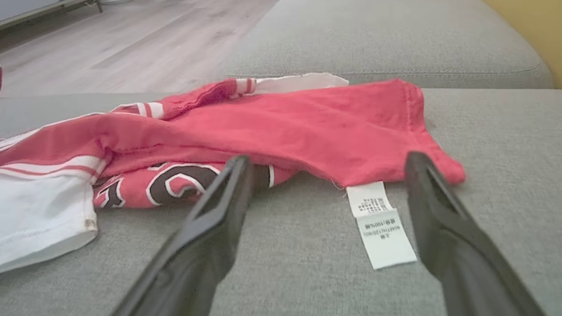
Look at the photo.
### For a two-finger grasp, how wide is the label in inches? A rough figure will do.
1 inch

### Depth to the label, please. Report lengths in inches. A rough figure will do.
Depth: 9 inches.

